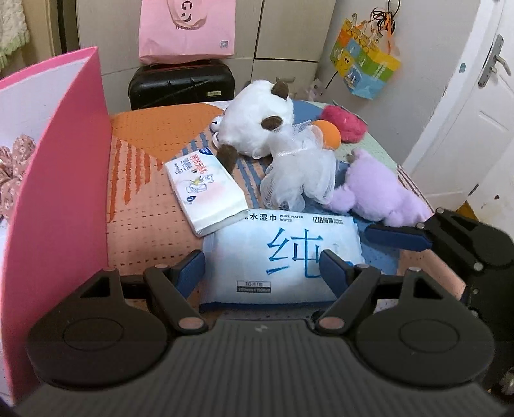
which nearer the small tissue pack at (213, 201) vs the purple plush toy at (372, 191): small tissue pack
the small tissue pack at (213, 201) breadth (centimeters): 4.3
